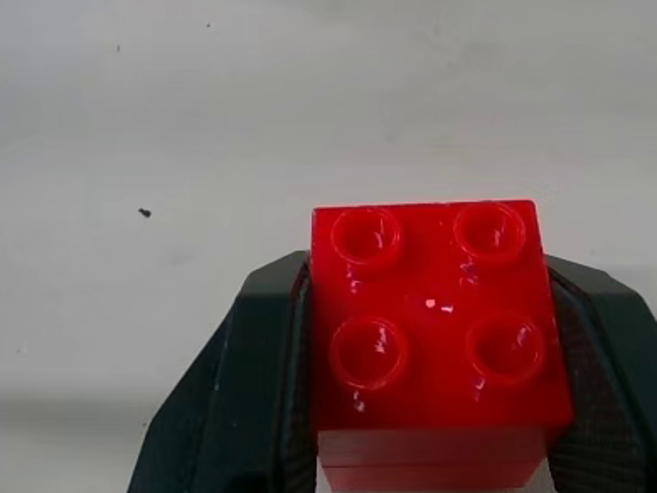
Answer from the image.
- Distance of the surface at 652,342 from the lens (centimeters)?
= 6.9
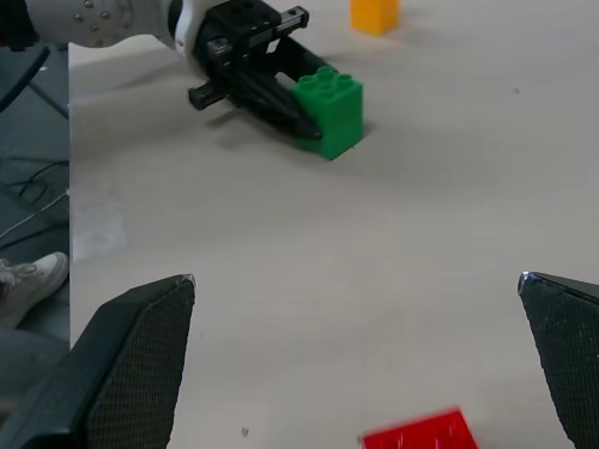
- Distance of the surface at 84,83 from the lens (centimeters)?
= 39.9
